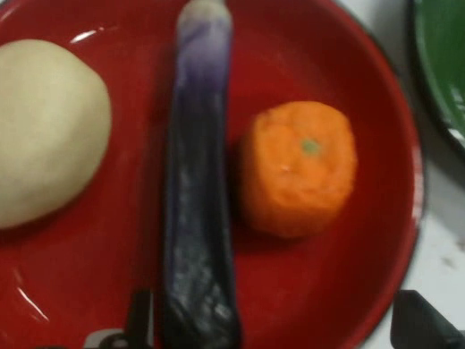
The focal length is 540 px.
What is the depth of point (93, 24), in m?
0.311
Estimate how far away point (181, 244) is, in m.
0.245
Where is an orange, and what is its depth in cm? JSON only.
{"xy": [300, 167], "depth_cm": 24.2}
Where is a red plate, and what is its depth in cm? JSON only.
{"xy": [71, 297], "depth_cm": 28.1}
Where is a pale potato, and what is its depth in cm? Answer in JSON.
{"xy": [26, 131], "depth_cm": 24.3}
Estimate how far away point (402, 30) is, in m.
0.308
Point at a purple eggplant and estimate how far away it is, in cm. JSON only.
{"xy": [198, 208], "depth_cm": 25.0}
